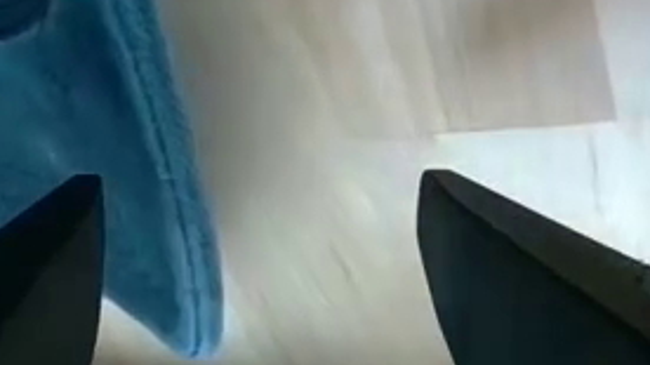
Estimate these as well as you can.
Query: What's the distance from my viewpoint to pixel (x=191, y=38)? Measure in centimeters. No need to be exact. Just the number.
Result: 13
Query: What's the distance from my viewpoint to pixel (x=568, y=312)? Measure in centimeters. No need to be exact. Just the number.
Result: 8
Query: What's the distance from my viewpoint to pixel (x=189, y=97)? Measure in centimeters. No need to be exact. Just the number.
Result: 14
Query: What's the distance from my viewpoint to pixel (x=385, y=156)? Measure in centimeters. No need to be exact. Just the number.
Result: 14
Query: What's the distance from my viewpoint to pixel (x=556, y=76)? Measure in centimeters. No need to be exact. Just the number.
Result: 12
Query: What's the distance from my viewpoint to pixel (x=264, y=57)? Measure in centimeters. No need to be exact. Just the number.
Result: 13
